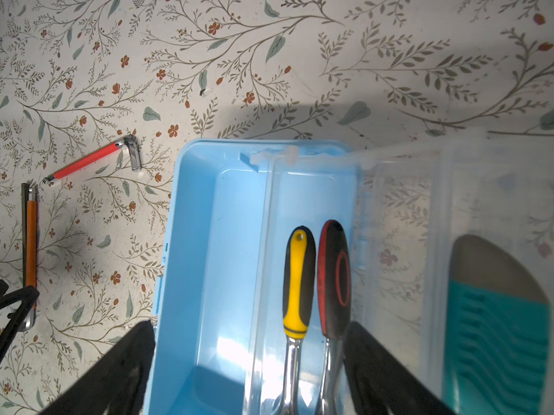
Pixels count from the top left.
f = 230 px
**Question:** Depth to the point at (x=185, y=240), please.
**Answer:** In this image, the depth of the point at (x=185, y=240) is roughly 21.7 centimetres.

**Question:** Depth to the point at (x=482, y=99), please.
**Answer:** In this image, the depth of the point at (x=482, y=99) is roughly 22.3 centimetres.

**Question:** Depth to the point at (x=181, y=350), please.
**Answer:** In this image, the depth of the point at (x=181, y=350) is roughly 22.8 centimetres.

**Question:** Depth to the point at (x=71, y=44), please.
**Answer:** In this image, the depth of the point at (x=71, y=44) is roughly 34.2 centimetres.

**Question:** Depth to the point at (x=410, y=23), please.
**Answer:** In this image, the depth of the point at (x=410, y=23) is roughly 23.9 centimetres.

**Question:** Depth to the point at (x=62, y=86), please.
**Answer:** In this image, the depth of the point at (x=62, y=86) is roughly 33.9 centimetres.

